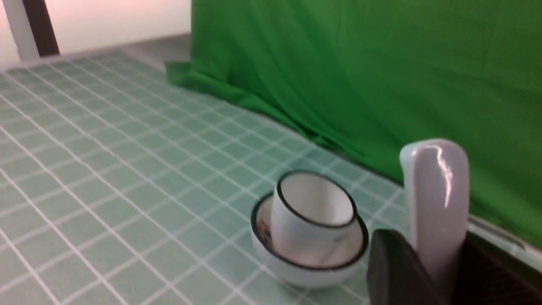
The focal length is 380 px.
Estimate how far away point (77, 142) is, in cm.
53.2
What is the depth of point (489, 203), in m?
0.486
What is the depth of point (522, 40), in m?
0.404
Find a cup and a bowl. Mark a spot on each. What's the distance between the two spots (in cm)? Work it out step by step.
Cup: at (313, 209), depth: about 39.1 cm
Bowl: at (319, 275), depth: about 33.1 cm
Gap in the image plane: about 5.0 cm
Depth gap = 39.1 - 33.1 = 6.0 cm
Straight-line distance = sqrt(gap in the image plane^2 + depth gap^2) = sqrt(5.0^2 + 6.0^2) = 7.8 cm
